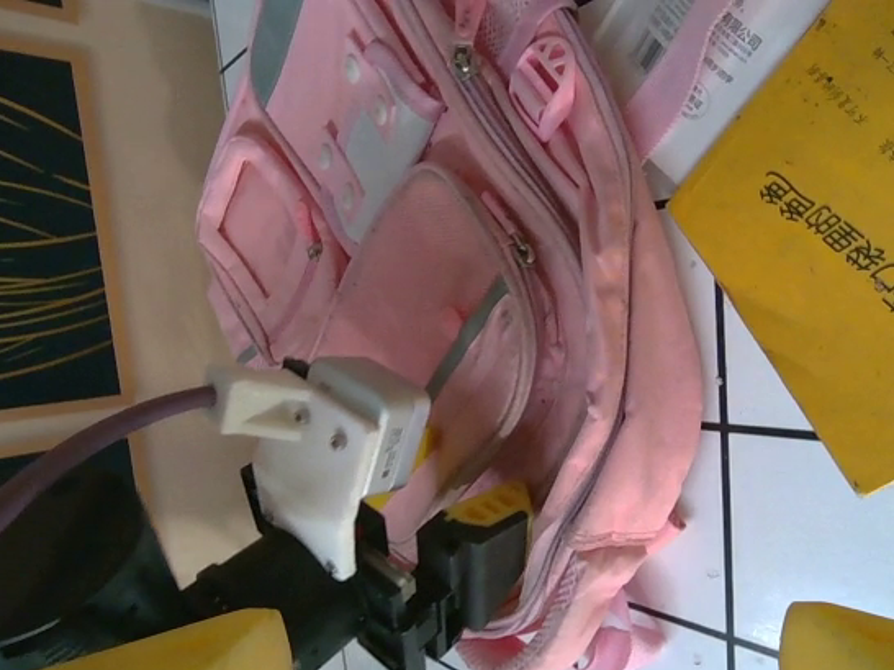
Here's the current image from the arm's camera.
Prompt: Can the hand, opened 1 cm, get around the pink buckle near (x=544, y=74)? (Y/N)
Response: N

Prompt: Determine the distance from the pink strap near (x=654, y=110) to the pink buckle near (x=544, y=74). Give it in cm. Just the number.
Response: 5

